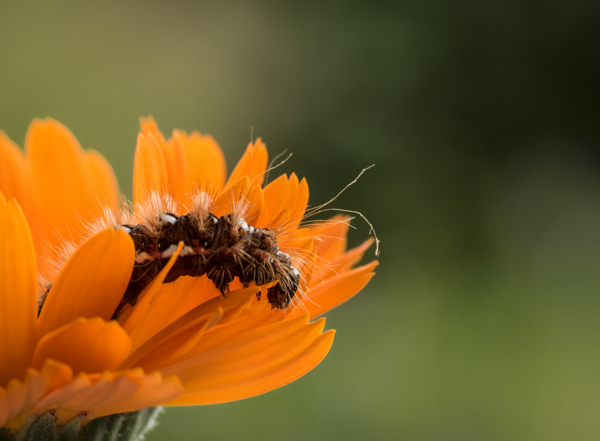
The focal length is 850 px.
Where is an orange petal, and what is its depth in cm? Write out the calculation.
Position in the image: (253, 362)
Opposite edges: (167, 403), (333, 332)
Apparent size = √((333 − 167)² + (403 − 332)²) = 181 px
Actual size ≈ 1.6 cm
Distance = focal length × actual size / apparent size = 850 × 1.6 / 181 = 7.5 cm
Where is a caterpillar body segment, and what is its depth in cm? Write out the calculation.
Position in the image: (210, 254)
Opposite edges: (119, 226), (299, 272)
Apparent size = √((299 − 119)² + (272 − 226)²) = 186 px
Actual size ≈ 2.0 cm
Distance = focal length × actual size / apparent size = 850 × 2.0 / 186 = 9.1 cm
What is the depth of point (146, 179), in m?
0.087
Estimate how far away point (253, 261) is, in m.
0.090
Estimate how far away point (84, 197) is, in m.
0.106
